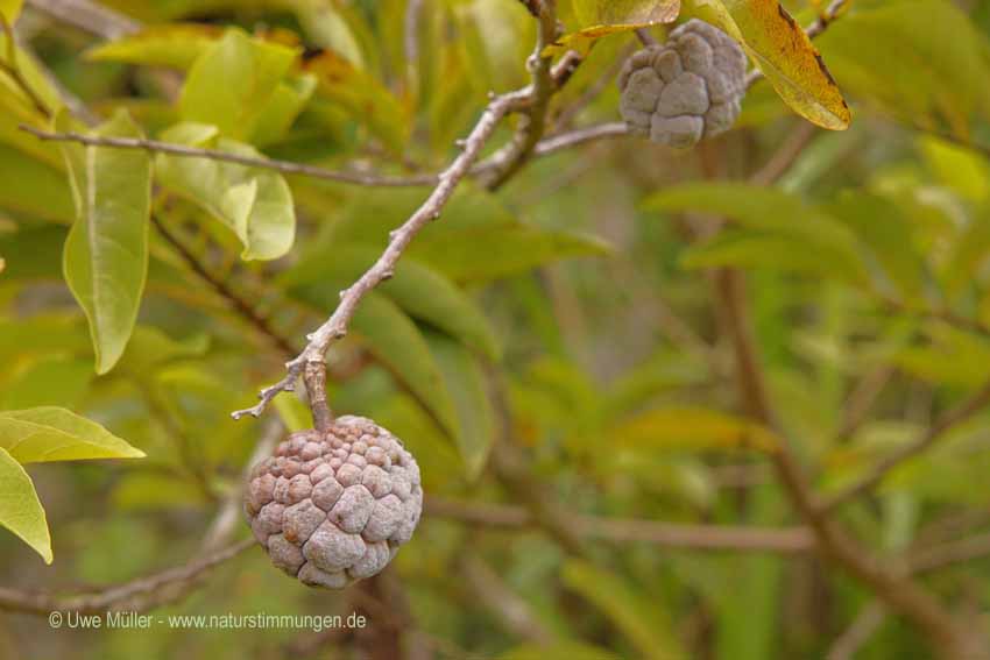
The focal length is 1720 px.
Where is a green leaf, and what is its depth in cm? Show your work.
Location: (110, 236)
Opposite edges: (105, 371), (117, 113)
Apparent span = √((117 - 105)² + (371 - 113)²) = 258 px
Physical span ≈ 10.4 cm
Depth = focal length × physical span / apparent span = 1720 × 10.4 / 258 = 69.3 cm
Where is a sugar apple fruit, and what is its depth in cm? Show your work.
Location: (336, 502)
Opposite edges: (259, 541), (415, 460)
Apparent span = √((415 - 259)² + (541 - 460)²) = 176 px
Physical span ≈ 6.1 cm
Depth = focal length × physical span / apparent span = 1720 × 6.1 / 176 = 59.6 cm
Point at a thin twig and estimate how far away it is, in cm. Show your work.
Location: (233, 160)
Opposite edges: (23, 128), (432, 184)
Apparent span = √((432 - 23)² + (184 - 128)²) = 413 px
Physical span ≈ 16.9 cm
Depth = focal length × physical span / apparent span = 1720 × 16.9 / 413 = 70.4 cm
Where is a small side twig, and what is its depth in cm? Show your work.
Location: (318, 395)
Opposite edges: (312, 362), (324, 430)
Apparent span = √((324 - 312)² + (430 - 362)²) = 69 px
Physical span ≈ 2.4 cm
Depth = focal length × physical span / apparent span = 1720 × 2.4 / 69 = 59.8 cm
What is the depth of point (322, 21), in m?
0.915
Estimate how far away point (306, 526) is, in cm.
59.3
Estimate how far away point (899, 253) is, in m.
0.944
